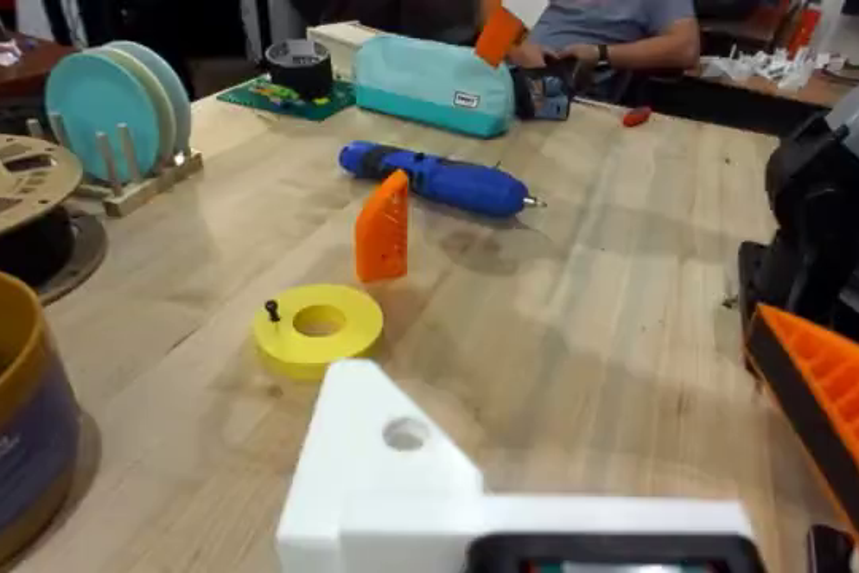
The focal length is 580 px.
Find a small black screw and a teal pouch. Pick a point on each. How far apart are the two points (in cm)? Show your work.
Small black screw: pixel (271, 309), depth ~ 40.0 cm
Teal pouch: pixel (436, 83), depth ~ 76.1 cm
Difference in the image plane ~ 29.9 cm
Depth difference = 76.1 - 40.0 = 36.1 cm
Straight-line distance = sqrt(difference in the image plane**2 + depth difference**2) = sqrt(29.9**2 + 36.1**2) = 46.9 cm
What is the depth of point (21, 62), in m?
1.138
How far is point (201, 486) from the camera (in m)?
0.314
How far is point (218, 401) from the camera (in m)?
0.362
